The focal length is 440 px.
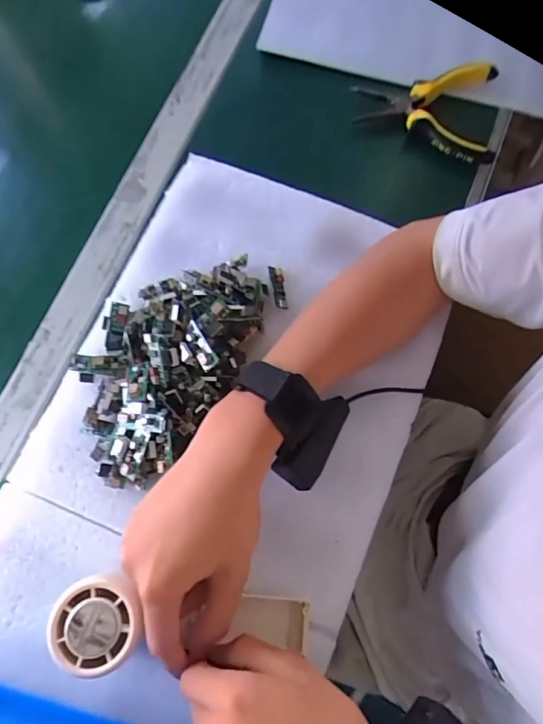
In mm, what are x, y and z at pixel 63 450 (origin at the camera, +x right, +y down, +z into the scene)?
(-164, 70, 350)

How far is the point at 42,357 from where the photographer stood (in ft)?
1.330

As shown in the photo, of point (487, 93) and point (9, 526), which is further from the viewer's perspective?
point (487, 93)

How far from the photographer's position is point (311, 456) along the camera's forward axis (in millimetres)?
312

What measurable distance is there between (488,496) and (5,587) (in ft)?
1.172

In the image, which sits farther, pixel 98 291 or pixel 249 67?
pixel 249 67

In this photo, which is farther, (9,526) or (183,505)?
(9,526)

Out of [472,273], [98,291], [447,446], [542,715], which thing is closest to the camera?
[542,715]

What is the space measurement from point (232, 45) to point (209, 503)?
50.9cm

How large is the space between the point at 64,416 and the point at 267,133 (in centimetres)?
41.2

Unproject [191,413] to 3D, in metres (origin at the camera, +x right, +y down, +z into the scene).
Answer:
(-0.060, 0.039, 0.330)

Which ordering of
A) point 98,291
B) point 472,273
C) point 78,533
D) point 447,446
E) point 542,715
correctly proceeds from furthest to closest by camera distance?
point 447,446, point 98,291, point 78,533, point 472,273, point 542,715

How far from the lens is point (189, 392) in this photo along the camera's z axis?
0.331 m

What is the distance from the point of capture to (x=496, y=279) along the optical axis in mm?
290

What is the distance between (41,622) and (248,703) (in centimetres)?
18.0

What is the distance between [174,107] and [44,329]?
10.44 inches

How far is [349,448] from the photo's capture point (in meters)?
0.349

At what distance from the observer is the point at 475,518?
1.045ft

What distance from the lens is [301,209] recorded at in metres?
0.410

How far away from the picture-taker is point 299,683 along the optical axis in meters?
0.247

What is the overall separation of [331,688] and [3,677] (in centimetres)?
23.5

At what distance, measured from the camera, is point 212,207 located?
16.14 inches

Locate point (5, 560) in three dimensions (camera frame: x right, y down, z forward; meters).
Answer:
(-0.199, 0.148, 0.330)
